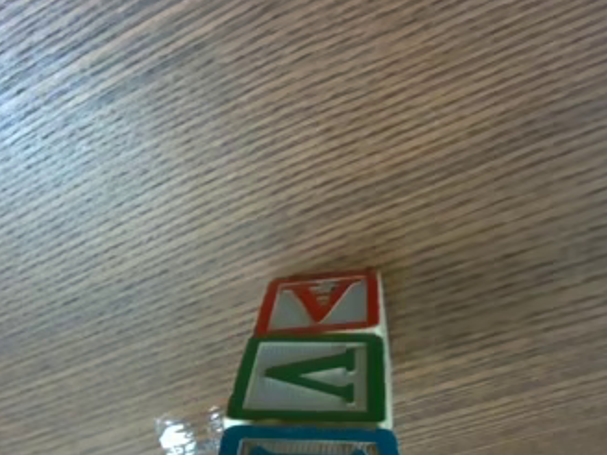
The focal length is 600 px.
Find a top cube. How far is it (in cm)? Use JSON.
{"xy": [313, 304], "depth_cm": 14.4}
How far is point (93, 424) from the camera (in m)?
0.196
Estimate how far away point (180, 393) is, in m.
0.186
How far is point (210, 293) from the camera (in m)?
0.168
